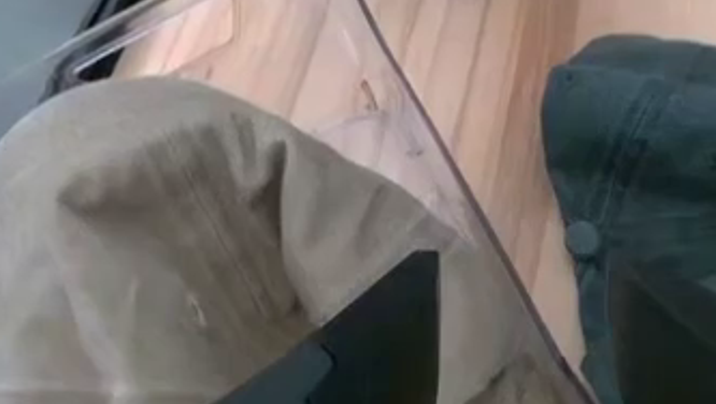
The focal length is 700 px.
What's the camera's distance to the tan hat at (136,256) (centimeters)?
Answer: 19.1
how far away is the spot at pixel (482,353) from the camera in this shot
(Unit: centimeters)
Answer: 19.9
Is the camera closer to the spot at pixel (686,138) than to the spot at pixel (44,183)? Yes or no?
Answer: No.
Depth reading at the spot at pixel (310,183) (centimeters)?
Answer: 19.8
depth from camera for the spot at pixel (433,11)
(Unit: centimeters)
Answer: 38.1
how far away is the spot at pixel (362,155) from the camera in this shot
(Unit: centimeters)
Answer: 35.3
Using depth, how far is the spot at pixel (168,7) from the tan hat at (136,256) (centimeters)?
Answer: 30.5
